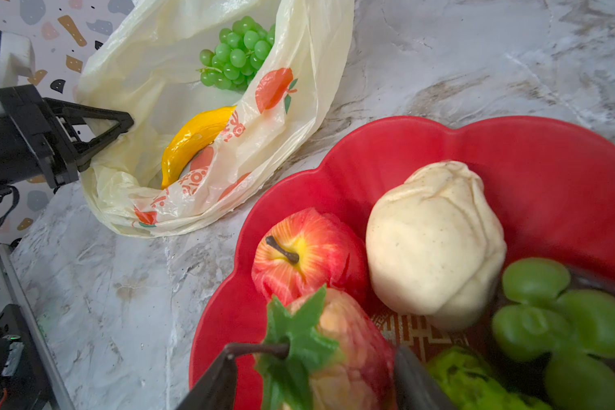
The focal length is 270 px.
(1) Dragging a cursor across the photo from the left edge to the right edge, which would it pass first, the yellow banana or the red apple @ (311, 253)?
Options: the red apple | the yellow banana
Solution: the yellow banana
(2) Sweeping your gaze from the left side of the picture, which of the yellow banana or the red apple would you notice earlier?
Options: the red apple | the yellow banana
Solution: the yellow banana
